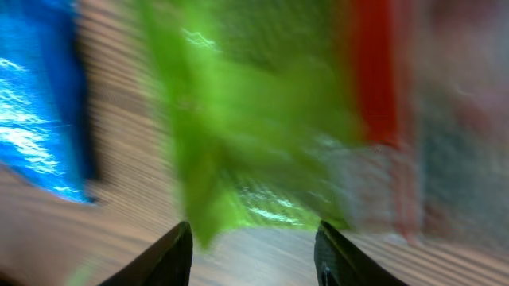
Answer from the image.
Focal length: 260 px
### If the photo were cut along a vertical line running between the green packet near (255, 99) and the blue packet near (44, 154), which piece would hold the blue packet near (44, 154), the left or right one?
Left.

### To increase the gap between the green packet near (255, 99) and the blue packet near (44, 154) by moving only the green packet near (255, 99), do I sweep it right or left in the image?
Right.

